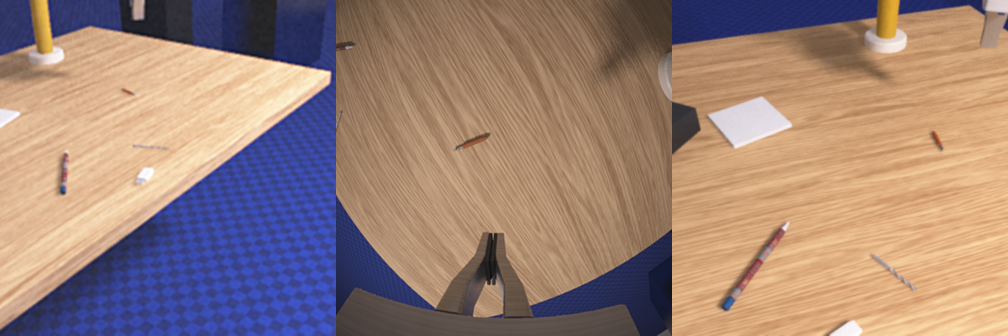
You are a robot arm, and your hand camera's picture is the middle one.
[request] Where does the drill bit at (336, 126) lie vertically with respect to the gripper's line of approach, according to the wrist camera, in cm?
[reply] Up 9 cm.
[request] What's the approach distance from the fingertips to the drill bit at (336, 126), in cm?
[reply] 15 cm.
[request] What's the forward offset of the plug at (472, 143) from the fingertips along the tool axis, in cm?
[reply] 14 cm.
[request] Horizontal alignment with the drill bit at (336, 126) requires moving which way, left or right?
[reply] Left.
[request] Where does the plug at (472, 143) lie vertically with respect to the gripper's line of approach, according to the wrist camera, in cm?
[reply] Up 5 cm.
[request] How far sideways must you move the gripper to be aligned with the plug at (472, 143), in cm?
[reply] Left 4 cm.
